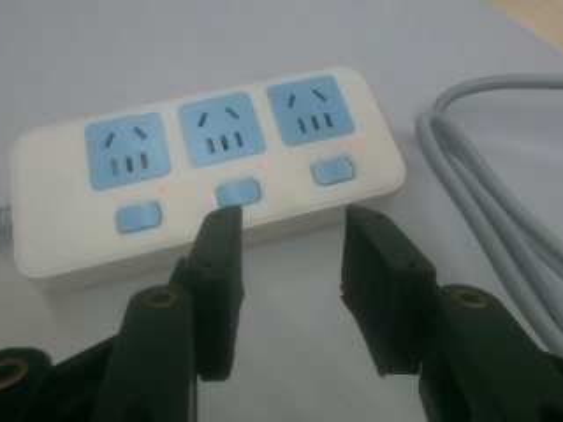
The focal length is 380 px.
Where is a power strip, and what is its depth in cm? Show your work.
Location: (277, 146)
Opposite edges: (12, 217), (391, 137)
Apparent span = √((391 - 12)² + (217 - 137)²) = 387 px
Actual span ≈ 16.5 cm
Depth = focal length × actual span / apparent span = 380 × 16.5 / 387 = 16.2 cm
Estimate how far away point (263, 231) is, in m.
0.166
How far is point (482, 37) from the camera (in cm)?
23.7
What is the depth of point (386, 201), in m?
0.172
